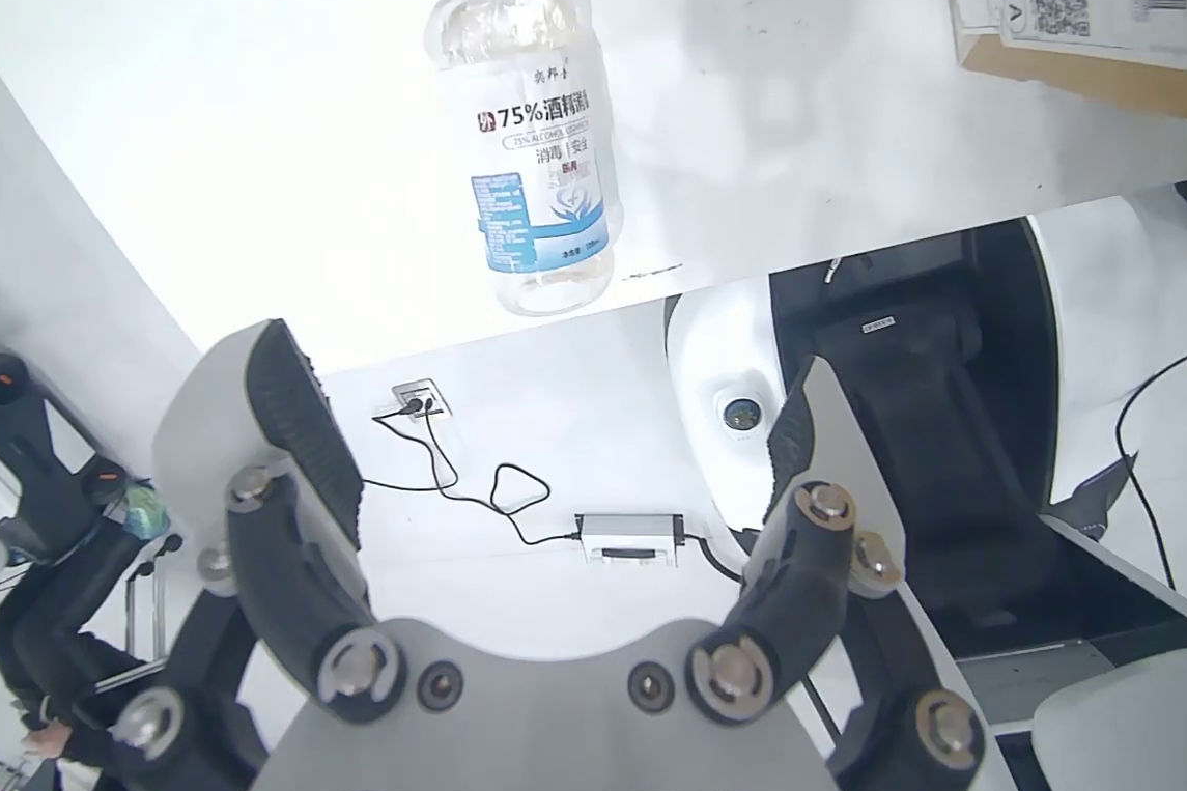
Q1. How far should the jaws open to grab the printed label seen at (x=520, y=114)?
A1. 2.2 inches, roughly.

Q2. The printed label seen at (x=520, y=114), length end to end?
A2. My estimate is 3.5 inches.

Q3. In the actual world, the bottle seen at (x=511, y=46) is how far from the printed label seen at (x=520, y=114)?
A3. roughly 1.0 inches

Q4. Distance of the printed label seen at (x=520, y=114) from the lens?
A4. Close to 7.9 inches.

